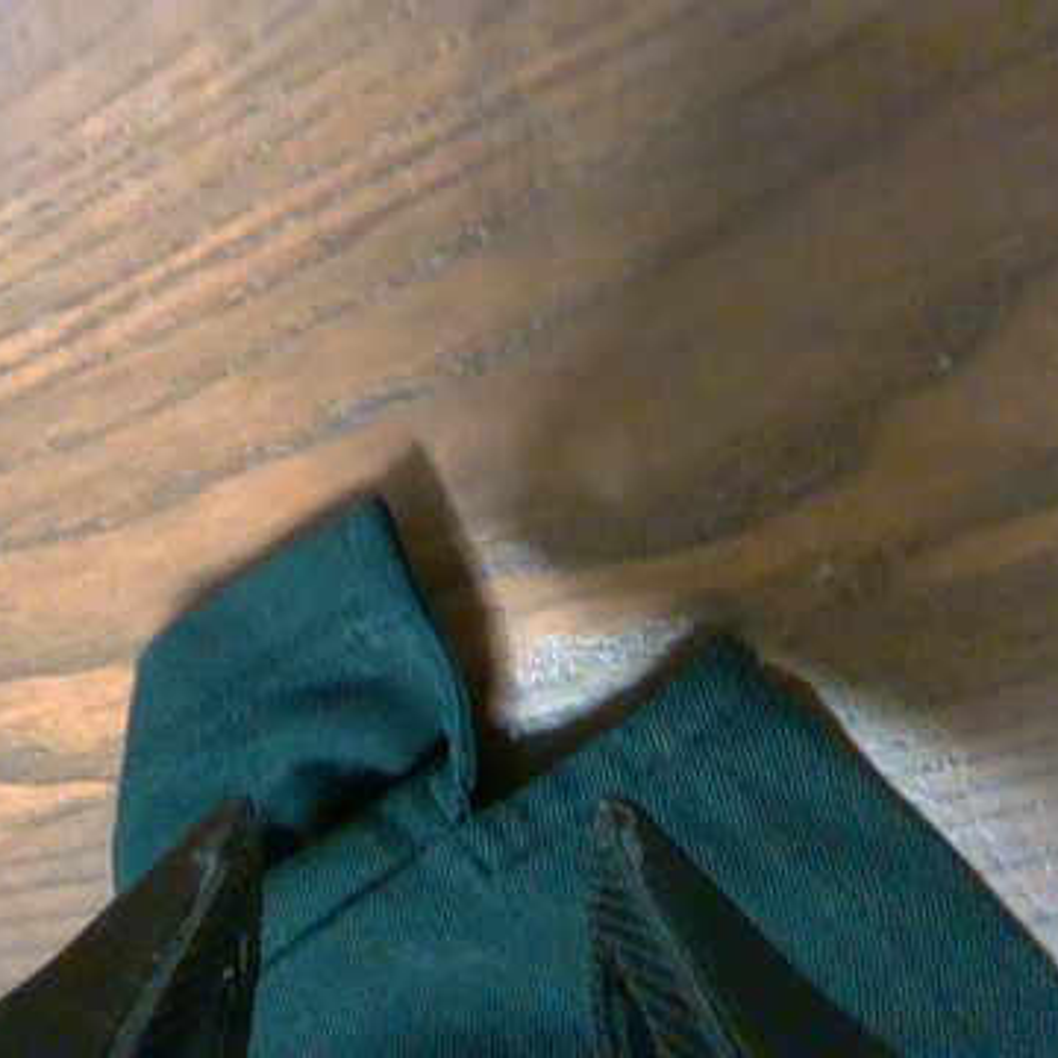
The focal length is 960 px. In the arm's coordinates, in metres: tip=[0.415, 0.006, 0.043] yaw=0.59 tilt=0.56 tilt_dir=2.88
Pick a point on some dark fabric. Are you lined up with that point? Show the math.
Dark fabric: pixel (301, 703)
Spot straight below the gripper: (552, 757)
Gap right in the image ≈ -0.041 m
Gap up in the image ≈ 0.005 m
Image right, in the arm's axes = (cos(yaw), sin(yaw)) = (cos(0.59), sin(0.59)) = (0.831, 0.556)
Image up, in the arm's axes = (-sin(yaw), cos(yaw)) = (-0.556, 0.831)
Move = gap right * image right + gap up * image up = -0.041 * (0.831, 0.556) + 0.005 * (-0.556, 0.831) = (-0.037, -0.019) m
Target = tip + move = (0.415, 0.006) + (-0.037, -0.019) = (0.378, -0.013) m
Length of the move = sqrt((-0.037)^2 + (-0.019)^2) = 0.042 m
Lined up (within 0.02 m)? 0.042 >= 0.02, so no
